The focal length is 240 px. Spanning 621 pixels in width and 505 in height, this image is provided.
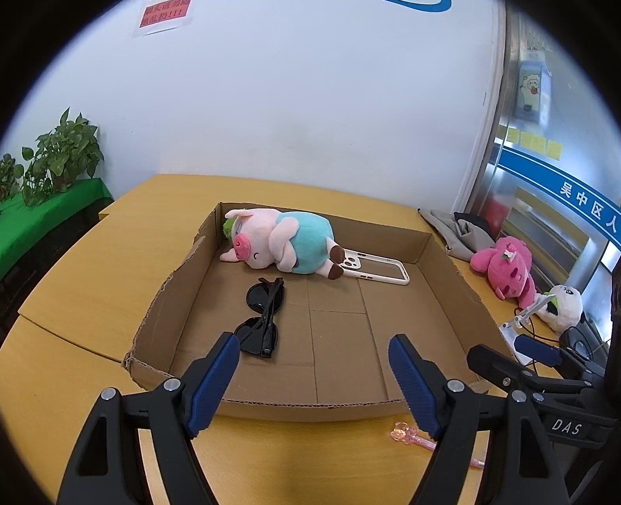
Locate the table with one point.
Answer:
[76, 281]

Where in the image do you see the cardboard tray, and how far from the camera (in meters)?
[450,264], 0.395 meters

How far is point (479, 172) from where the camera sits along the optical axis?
2.806ft

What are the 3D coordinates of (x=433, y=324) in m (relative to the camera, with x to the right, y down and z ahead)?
(0.208, 0.117, 0.356)

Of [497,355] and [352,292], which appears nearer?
[497,355]

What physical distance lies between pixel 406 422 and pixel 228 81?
1000 mm

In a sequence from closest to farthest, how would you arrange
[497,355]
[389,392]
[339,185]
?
1. [497,355]
2. [389,392]
3. [339,185]

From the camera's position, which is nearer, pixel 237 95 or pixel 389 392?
pixel 389 392

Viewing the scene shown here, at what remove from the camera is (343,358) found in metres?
0.28

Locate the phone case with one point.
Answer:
(380, 269)

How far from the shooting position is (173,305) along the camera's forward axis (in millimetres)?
240

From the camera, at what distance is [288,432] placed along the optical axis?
19.1 cm

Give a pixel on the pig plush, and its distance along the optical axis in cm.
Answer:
(281, 243), 35.2 cm

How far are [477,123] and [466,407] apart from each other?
1138mm

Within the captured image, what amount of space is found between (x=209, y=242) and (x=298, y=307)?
0.18 m

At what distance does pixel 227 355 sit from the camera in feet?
0.30

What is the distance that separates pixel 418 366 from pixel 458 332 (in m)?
0.34

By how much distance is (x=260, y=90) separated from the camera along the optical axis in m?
0.69

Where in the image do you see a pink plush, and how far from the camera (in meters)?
(503, 269), 0.459 meters

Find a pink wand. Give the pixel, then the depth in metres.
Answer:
(414, 435), 0.186 metres

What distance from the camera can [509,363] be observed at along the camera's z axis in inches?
3.68

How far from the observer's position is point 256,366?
0.24 m

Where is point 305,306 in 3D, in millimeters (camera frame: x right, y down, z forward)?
(-7, 78, 344)
